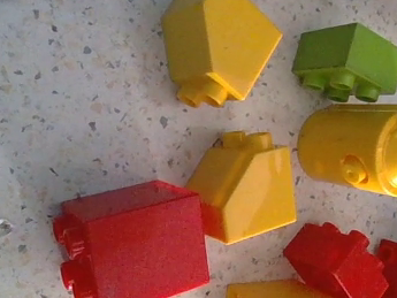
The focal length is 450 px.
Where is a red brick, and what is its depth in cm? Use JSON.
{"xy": [135, 248], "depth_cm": 13.7}
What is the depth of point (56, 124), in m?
0.153
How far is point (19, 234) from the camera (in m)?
0.150
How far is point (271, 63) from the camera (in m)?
0.194
